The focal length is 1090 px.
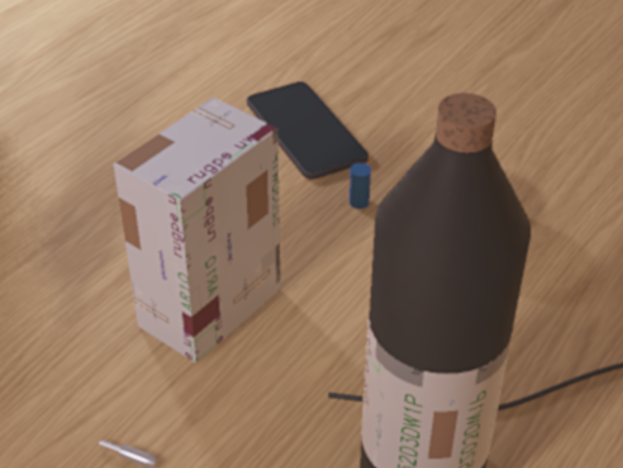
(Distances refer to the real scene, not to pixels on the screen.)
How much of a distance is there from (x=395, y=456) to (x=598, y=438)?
180mm

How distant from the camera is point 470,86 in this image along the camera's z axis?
43.82 inches

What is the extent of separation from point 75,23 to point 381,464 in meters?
0.686

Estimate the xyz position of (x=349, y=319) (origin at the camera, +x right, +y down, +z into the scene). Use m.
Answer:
(0.031, 0.069, 0.870)

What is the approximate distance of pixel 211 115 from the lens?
79.4 centimetres

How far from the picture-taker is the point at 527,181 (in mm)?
1001

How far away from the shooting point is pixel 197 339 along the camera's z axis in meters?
0.821

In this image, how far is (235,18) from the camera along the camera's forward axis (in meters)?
1.205

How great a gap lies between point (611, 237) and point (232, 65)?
433mm

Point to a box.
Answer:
[202,226]

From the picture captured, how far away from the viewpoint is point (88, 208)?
0.968 m

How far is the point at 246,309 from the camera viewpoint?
2.826 feet

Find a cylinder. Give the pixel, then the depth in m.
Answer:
(360,185), 0.951 m

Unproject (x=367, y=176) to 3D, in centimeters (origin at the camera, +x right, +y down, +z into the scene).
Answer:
(4.9, -5.0, 94.7)

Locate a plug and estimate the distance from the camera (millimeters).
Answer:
(131, 455), 762 millimeters

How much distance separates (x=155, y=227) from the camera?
763mm
